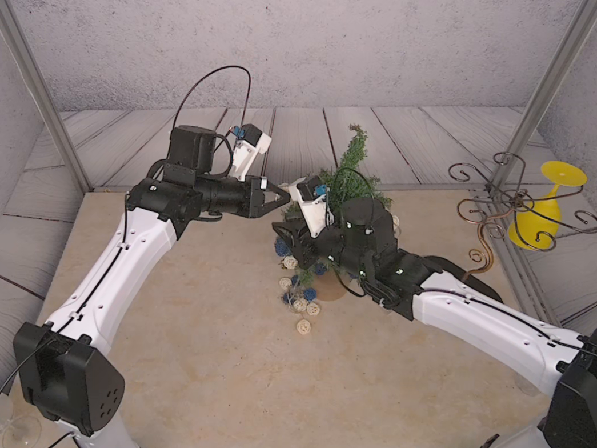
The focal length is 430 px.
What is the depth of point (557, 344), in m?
0.460
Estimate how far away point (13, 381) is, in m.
0.887
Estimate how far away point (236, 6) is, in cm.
90.3
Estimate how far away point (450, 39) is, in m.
0.945
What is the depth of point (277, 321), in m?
0.970
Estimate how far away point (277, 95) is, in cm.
105.9
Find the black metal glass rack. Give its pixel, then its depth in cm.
(502, 187), 124.2 cm
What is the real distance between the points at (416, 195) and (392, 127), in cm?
22.3
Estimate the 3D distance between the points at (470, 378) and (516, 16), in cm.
76.6
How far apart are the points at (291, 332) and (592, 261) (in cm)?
65.4
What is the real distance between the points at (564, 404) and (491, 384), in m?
0.502
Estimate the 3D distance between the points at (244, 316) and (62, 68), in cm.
70.6
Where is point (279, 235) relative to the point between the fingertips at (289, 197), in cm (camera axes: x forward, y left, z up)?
0.7, 1.9, -6.5
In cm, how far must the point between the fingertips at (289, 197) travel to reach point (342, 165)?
10.9
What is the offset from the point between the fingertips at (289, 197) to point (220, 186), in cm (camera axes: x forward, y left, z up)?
-8.5, 11.1, 1.3
